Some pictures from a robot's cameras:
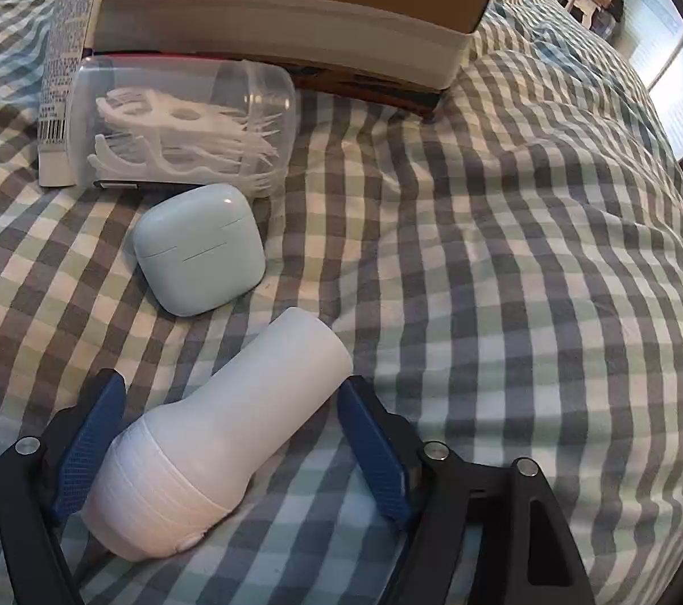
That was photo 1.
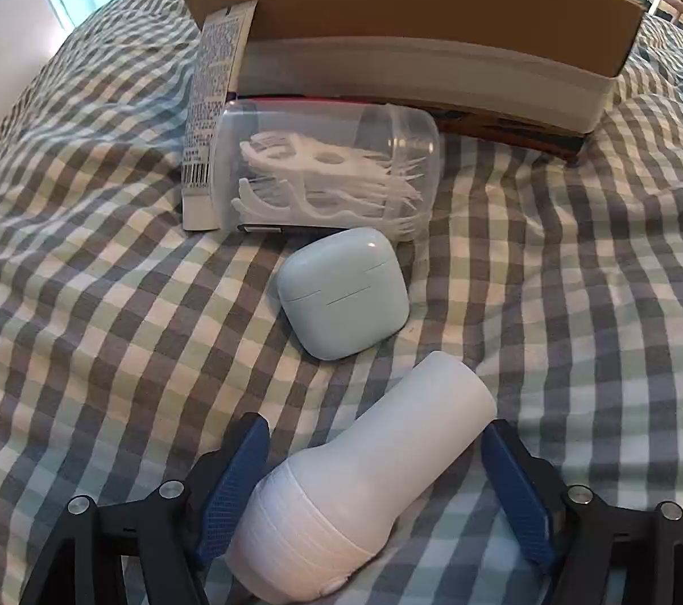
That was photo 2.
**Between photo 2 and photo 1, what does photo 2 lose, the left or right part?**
Right.

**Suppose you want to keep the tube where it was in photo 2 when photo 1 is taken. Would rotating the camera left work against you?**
No.

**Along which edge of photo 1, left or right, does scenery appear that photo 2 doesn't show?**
Right.

